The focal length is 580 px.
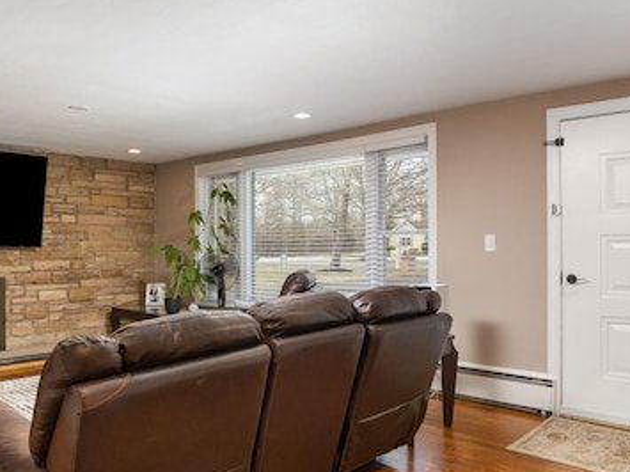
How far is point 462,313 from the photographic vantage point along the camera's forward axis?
4375 millimetres

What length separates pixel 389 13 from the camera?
266 cm

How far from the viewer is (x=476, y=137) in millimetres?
4339

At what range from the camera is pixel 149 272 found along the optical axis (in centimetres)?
704

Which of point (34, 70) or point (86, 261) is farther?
point (86, 261)

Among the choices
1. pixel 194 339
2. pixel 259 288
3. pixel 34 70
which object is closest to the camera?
pixel 194 339

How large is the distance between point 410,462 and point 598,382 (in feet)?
5.03

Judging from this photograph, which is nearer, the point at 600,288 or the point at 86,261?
the point at 600,288

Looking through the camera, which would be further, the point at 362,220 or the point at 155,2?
the point at 362,220

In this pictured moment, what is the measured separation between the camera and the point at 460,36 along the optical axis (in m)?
2.96

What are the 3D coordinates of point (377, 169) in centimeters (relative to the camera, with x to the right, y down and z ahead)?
(52, -54, 498)

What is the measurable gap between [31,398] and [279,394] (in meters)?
3.05

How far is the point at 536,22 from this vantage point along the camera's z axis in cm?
279

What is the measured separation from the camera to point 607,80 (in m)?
3.78

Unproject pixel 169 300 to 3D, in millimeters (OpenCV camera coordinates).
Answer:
(-1515, 683, 5988)

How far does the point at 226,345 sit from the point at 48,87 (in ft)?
8.66

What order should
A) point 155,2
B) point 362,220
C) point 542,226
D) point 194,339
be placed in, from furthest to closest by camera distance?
point 362,220 → point 542,226 → point 155,2 → point 194,339

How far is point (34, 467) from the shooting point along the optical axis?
166cm

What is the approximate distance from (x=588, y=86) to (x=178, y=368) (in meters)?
3.31

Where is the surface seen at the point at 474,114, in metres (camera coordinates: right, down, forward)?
(1.15, -0.86, 4.34)

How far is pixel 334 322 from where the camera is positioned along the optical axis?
234cm

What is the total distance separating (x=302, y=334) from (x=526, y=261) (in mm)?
2422

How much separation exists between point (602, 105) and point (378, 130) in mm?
1697
